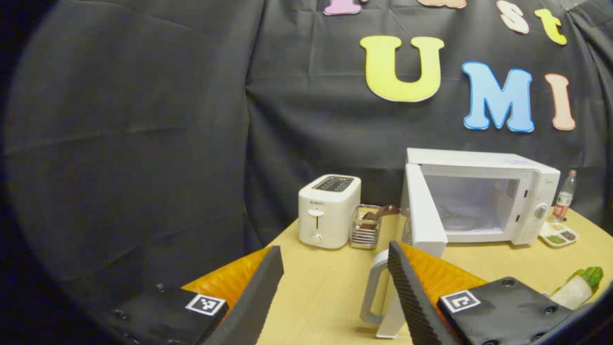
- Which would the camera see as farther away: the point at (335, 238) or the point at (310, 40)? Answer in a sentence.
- The point at (310, 40) is deeper.
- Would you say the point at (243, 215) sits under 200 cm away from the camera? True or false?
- true
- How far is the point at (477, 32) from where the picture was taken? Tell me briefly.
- Approximately 57.3 cm.
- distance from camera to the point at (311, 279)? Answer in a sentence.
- The depth is 46.5 cm.
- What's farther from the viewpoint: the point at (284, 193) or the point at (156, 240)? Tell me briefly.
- The point at (284, 193), by depth.
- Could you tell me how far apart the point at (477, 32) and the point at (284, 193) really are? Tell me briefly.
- About 124.9 cm.
